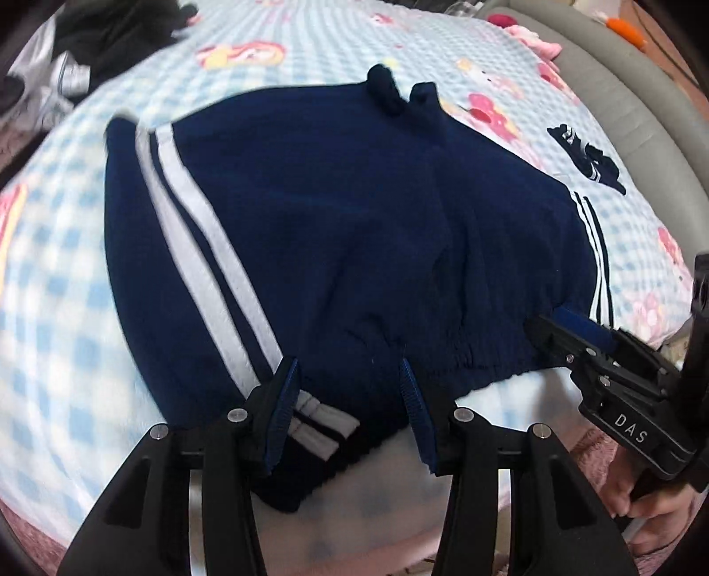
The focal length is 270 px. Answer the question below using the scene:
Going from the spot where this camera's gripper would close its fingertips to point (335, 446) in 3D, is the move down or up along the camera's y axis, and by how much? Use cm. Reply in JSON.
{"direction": "down", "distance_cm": 2.6}

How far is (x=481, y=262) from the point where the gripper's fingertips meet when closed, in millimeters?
94

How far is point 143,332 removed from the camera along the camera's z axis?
0.278 ft

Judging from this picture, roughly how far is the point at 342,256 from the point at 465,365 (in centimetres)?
7.9

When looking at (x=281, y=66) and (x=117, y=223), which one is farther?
(x=281, y=66)

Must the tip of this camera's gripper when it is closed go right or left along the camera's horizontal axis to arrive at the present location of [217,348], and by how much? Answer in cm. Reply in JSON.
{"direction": "left", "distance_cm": 4.9}

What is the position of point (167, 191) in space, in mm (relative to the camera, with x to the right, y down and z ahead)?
(-91, -52, 109)

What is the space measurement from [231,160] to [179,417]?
128 millimetres

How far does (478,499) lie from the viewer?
43mm

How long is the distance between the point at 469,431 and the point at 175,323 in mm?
108

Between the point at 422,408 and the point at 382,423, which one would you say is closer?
the point at 422,408

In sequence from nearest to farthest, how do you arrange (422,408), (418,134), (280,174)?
(422,408), (280,174), (418,134)

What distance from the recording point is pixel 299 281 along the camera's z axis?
114 mm

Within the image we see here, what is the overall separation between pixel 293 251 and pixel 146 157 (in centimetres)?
11.2

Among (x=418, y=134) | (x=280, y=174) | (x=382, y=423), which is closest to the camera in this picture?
(x=382, y=423)

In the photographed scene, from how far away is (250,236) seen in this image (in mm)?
114

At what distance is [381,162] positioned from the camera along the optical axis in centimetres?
15.3

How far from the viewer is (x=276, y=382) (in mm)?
89

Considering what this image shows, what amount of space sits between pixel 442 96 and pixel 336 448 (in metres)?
0.364

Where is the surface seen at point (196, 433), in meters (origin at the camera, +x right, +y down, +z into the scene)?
(-0.047, 0.044, 0.067)

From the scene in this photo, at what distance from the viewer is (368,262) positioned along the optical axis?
12.3 cm

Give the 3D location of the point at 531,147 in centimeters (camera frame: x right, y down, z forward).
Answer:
(26.8, -21.2, 28.8)

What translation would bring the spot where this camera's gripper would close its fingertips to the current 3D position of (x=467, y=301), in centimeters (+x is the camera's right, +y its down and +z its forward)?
(6.3, -3.1, 0.2)

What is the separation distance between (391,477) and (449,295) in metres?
0.091

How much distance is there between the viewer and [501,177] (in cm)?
18.4

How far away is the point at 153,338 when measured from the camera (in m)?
0.086

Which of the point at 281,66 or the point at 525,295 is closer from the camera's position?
the point at 525,295
